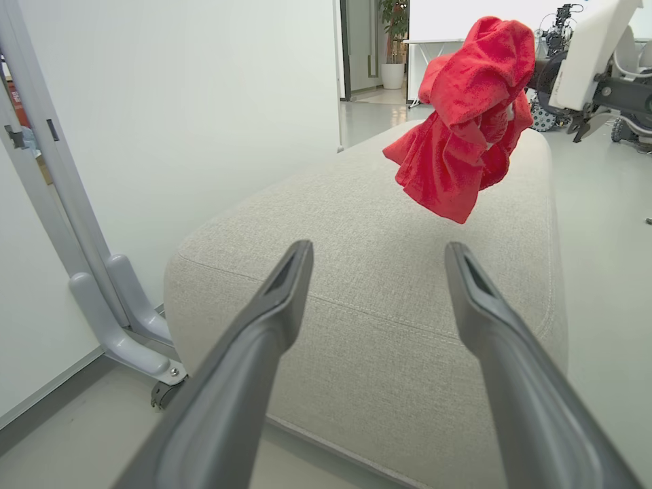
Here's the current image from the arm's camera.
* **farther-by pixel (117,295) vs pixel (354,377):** 14 inches.
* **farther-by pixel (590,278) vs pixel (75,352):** 8 inches.
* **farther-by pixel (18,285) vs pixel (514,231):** 6 inches.
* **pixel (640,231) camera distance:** 41 inches.
